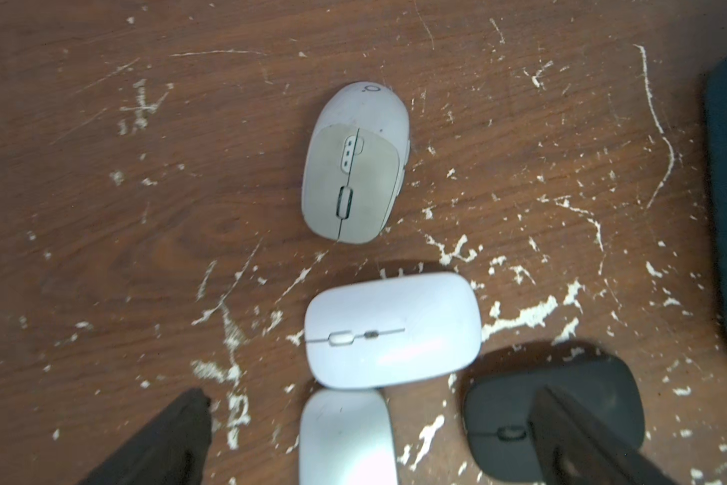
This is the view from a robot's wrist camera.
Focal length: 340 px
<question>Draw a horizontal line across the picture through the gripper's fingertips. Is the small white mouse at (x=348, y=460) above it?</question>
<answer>No.</answer>
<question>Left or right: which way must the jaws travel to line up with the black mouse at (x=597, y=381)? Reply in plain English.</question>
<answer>Relative to my fingers, the black mouse at (x=597, y=381) is on my right.</answer>
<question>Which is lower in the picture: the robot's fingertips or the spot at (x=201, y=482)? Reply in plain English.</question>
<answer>In the picture, the spot at (x=201, y=482) appears lower than the robot's fingertips.</answer>
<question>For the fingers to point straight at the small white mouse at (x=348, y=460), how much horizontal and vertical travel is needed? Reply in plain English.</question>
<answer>In its own frame, the gripper should go toward the small white mouse at (x=348, y=460) by 0.8 cm left and 11.2 cm down.</answer>
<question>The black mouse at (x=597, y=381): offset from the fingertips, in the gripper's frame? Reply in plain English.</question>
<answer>In gripper coordinates, the offset from the fingertips to the black mouse at (x=597, y=381) is 13.8 cm right, 8.4 cm down and 7.2 cm forward.</answer>
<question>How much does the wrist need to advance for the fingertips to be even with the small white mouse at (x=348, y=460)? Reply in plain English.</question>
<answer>Looking down the gripper's axis, the fingertips are behind the small white mouse at (x=348, y=460) by 4.7 cm.</answer>
